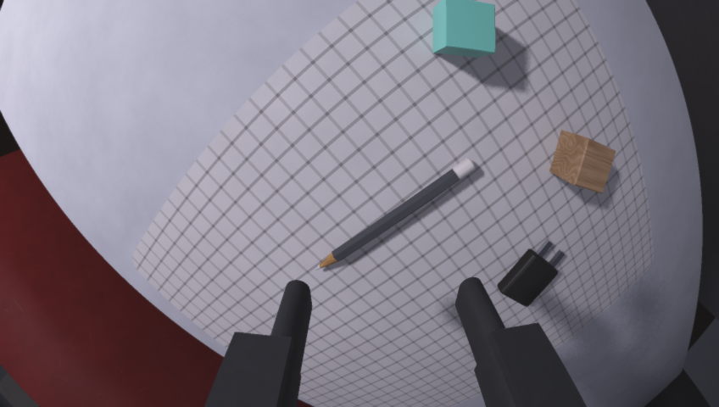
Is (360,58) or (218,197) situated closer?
(360,58)

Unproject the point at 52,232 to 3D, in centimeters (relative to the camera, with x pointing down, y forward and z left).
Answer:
(5.3, 31.3, 55.2)

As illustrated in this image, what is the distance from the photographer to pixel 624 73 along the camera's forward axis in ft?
0.51

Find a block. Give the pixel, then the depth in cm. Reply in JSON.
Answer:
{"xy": [464, 28], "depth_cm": 13.0}

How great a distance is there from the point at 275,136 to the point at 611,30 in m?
0.28

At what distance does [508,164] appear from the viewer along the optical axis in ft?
0.62

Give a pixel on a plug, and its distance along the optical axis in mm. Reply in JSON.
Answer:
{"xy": [530, 275], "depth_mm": 209}

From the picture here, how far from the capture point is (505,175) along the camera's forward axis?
0.19 meters

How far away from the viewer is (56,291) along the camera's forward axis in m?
0.27

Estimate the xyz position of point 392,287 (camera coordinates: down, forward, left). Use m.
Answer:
(0.068, 0.228, -0.027)

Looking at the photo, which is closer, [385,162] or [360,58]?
[360,58]

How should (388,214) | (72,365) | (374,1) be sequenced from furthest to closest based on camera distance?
(72,365) > (388,214) > (374,1)

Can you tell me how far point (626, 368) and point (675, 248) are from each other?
0.28m

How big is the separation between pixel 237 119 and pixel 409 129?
0.373 ft

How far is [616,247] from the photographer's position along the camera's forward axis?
21.7cm

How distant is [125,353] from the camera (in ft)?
1.04

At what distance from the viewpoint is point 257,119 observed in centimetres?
17.9

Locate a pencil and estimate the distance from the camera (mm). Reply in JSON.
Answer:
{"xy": [400, 212], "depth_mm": 193}

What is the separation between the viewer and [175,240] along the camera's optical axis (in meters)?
0.21

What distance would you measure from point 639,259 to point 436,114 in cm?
30.6
